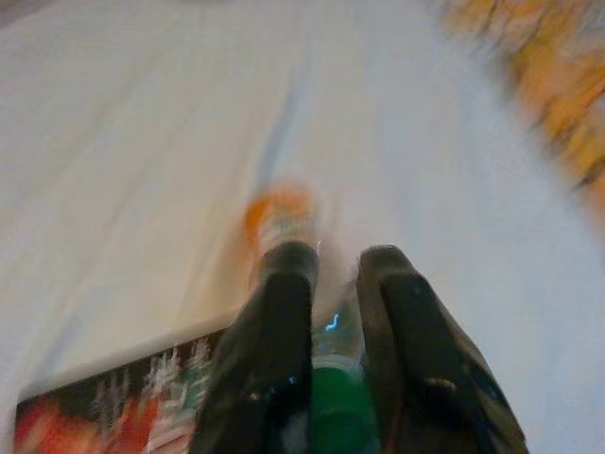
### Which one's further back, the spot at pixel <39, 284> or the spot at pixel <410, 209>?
spot at pixel <410, 209>

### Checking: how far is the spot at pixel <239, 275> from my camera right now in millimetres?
271

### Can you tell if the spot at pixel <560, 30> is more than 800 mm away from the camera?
No.

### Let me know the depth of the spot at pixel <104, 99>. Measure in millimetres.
463

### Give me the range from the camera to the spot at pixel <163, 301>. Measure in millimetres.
257

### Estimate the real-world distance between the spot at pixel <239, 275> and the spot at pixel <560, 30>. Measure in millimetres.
650

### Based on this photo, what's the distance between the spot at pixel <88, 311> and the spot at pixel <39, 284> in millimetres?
50

